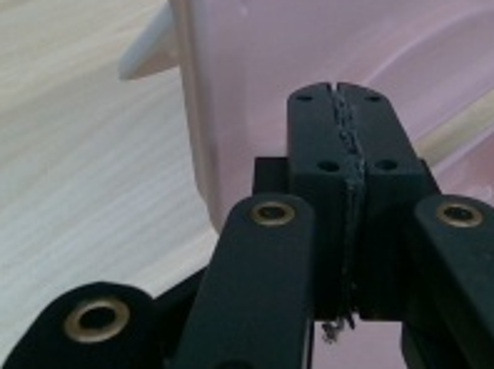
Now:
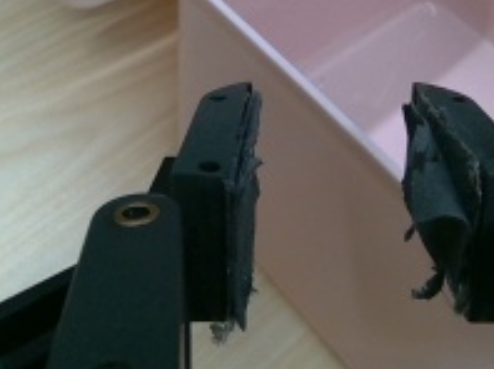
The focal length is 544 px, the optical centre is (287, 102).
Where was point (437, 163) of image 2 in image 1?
on the gripper
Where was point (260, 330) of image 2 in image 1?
out of view
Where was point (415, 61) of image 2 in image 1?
hidden
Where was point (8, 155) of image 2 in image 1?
out of view
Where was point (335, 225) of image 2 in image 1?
out of view
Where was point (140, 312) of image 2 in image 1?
on the gripper
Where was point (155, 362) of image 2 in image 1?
on the gripper
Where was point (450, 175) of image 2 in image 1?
on the gripper
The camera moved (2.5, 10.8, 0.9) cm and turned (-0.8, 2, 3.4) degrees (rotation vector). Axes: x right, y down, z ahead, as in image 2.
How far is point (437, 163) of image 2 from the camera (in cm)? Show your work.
In image 1: it moves with the camera, so can't triangulate
Estimated depth ~ 8.9 cm
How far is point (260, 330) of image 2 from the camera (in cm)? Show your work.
In image 1: out of view, so can't triangulate
Estimated depth ~ 21.7 cm
